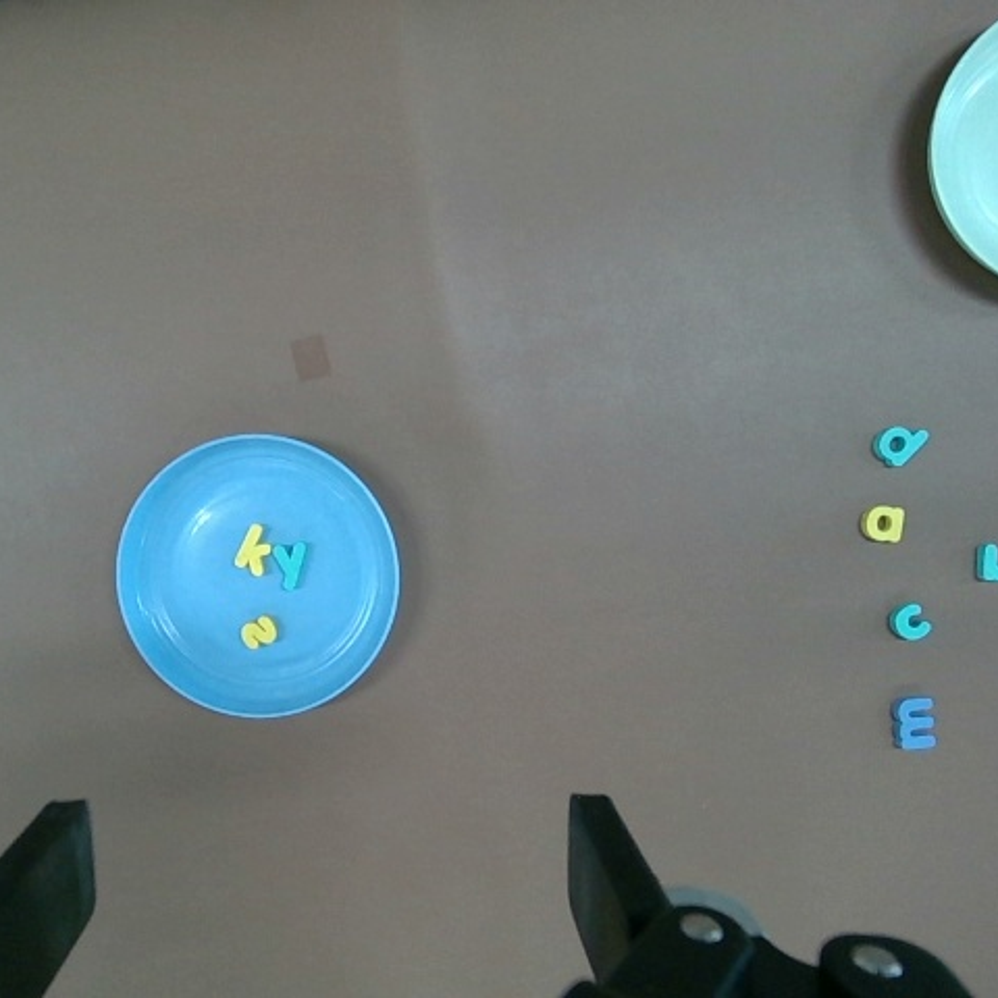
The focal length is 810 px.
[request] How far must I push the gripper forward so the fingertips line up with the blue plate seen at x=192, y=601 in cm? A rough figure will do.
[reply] That'd be 41 cm.
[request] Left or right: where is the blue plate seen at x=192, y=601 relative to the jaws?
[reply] Left for the blue plate seen at x=192, y=601.
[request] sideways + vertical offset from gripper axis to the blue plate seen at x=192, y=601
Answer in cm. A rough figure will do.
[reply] You'd move 13 cm left and 4 cm down.
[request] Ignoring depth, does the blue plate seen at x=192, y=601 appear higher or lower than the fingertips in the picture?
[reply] In the picture, the blue plate seen at x=192, y=601 appears higher than the fingertips.
